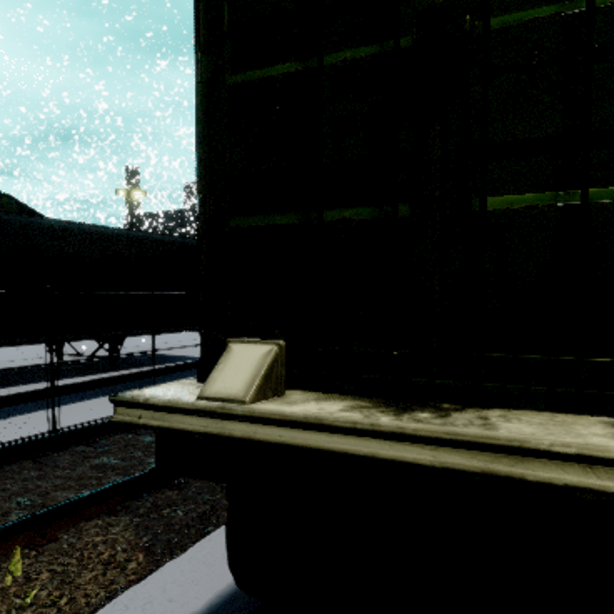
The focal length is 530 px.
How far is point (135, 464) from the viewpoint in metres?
6.16

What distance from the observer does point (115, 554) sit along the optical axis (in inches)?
159

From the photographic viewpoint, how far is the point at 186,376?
1643 centimetres

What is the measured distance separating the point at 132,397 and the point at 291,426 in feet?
2.74

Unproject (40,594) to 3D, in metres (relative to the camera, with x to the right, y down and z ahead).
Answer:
(-1.74, 1.91, 3.50)

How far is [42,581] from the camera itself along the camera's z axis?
3638 millimetres

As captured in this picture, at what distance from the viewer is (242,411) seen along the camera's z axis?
2173 millimetres

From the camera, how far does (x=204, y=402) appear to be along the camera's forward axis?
2.30 m

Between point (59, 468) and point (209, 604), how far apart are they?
363 centimetres

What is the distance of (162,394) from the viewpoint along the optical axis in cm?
251

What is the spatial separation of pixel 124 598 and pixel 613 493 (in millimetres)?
3193

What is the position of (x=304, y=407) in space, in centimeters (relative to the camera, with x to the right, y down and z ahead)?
(-1, 42, 218)

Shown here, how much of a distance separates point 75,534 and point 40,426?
504cm

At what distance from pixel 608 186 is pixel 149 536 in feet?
13.5

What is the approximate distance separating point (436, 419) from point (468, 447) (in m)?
0.21

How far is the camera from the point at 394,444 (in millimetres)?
1874

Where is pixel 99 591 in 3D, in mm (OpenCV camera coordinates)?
(-1401, 1946, 3596)

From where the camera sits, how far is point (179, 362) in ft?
52.2
